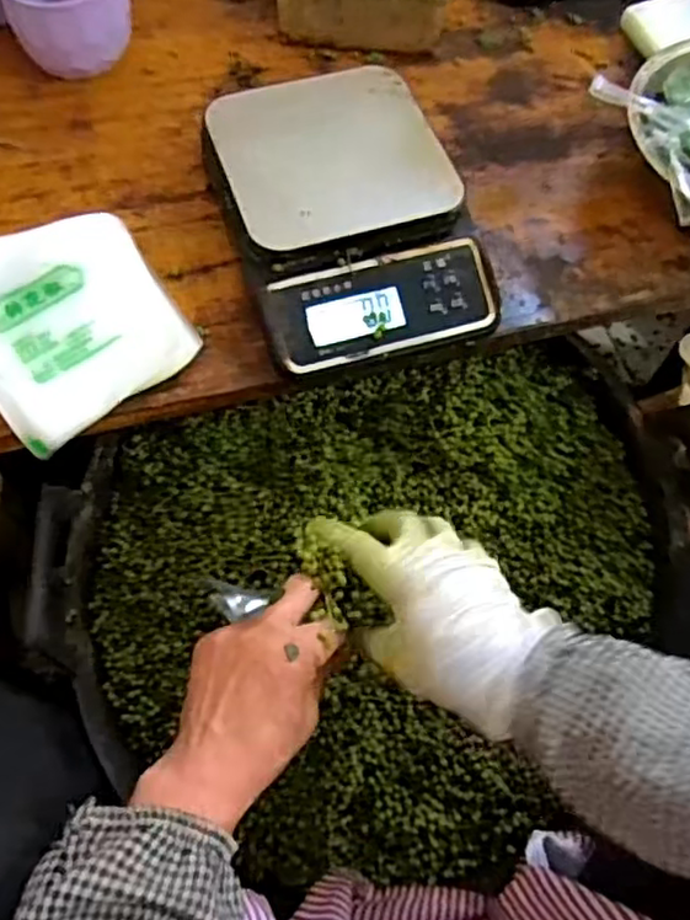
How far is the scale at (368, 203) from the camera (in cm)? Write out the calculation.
Endpoints: (303, 79), (392, 356)
True size ≈ 19.3 cm
Apparent size = √((392 - 303)² + (356 - 79)²) = 291 px
Focal length ≈ 790 px
Distance = focal length · true size / apparent size = 790 · 19.3 / 291 = 52.4 cm
